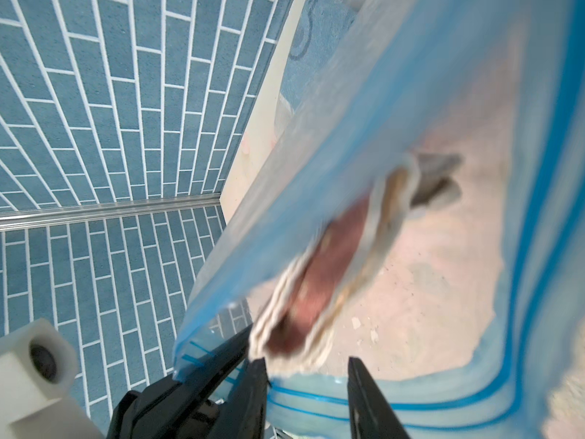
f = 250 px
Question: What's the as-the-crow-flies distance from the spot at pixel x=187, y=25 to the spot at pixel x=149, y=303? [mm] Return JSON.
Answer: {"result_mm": 647}

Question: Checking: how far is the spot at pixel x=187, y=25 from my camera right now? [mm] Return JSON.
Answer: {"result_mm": 409}

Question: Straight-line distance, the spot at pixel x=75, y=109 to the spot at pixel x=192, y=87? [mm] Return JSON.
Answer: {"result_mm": 208}

